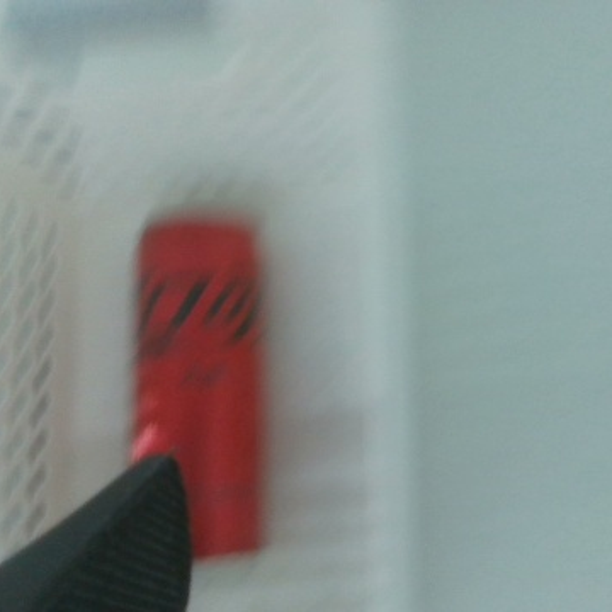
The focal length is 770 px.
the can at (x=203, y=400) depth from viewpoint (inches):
11.2
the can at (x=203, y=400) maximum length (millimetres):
127
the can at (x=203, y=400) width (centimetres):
4.8
